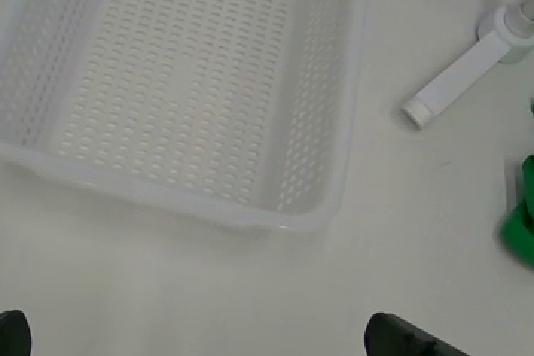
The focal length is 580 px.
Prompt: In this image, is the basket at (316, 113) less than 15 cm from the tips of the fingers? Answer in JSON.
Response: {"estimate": false}

